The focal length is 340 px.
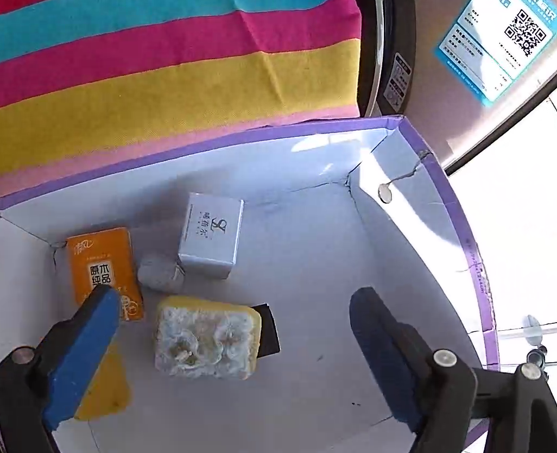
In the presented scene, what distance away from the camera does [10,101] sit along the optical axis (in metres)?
0.135

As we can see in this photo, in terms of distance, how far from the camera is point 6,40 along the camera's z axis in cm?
14.5

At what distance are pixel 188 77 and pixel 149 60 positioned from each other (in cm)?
2.7

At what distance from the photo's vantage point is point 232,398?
0.804ft

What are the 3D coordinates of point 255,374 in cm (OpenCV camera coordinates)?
(-1.6, 12.2, 25.5)

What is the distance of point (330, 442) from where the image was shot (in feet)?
0.824

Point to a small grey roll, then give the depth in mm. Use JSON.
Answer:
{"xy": [159, 272], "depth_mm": 222}

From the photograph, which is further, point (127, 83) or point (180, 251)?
point (180, 251)

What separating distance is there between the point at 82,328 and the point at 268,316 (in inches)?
6.72

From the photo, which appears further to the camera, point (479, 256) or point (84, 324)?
point (479, 256)

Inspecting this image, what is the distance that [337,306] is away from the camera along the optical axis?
11.35 inches

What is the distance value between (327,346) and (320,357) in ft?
0.035

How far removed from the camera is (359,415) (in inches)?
10.38

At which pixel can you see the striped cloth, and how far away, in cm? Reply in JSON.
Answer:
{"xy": [132, 38], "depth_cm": 16.4}

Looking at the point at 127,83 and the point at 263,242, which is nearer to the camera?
the point at 127,83

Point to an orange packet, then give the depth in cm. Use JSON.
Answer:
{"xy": [103, 268], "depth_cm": 22.8}

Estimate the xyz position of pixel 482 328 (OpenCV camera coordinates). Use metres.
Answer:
(0.148, 0.076, 0.200)

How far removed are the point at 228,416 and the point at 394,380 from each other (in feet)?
0.688

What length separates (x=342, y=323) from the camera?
0.936 feet

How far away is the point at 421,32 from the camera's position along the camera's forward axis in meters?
0.227

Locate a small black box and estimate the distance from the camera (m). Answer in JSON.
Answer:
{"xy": [270, 330], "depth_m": 0.236}
